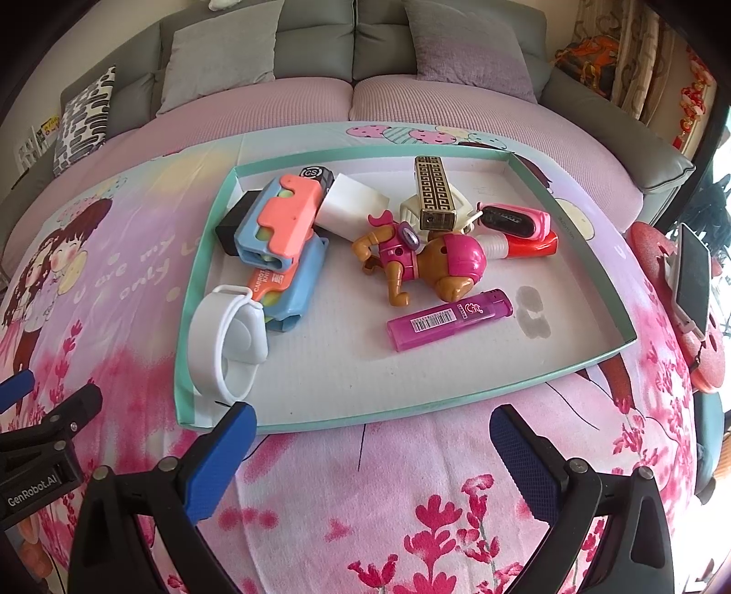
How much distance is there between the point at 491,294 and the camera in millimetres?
167

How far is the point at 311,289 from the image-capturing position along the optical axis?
16.8 centimetres

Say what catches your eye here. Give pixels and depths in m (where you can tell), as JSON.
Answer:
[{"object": "red tube", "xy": [530, 245], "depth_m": 0.180}, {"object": "shallow teal-rimmed tray", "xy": [185, 320], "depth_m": 0.140}, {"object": "grey sofa", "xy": [315, 46]}, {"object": "pink lighter", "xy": [450, 320], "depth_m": 0.158}, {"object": "gold-patterned lighter", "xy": [433, 192], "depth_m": 0.157}, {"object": "black block", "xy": [233, 224]}]

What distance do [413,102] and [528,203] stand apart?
36.4cm

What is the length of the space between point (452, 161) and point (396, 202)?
3.65 inches

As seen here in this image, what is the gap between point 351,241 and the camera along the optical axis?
7.89 inches

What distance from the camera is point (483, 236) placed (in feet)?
0.610

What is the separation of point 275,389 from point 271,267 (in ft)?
0.229

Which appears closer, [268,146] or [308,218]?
[308,218]

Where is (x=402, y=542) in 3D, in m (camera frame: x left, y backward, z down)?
(-0.016, -0.108, 0.109)

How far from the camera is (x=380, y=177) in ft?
0.798

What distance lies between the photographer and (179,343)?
0.429ft

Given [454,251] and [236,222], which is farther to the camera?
[236,222]

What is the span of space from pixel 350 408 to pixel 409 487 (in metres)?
0.053

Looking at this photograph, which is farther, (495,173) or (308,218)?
(495,173)

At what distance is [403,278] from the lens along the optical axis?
167 millimetres

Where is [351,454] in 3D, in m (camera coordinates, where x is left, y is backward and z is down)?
(0.010, -0.133, 0.067)

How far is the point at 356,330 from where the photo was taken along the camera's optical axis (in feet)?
0.548
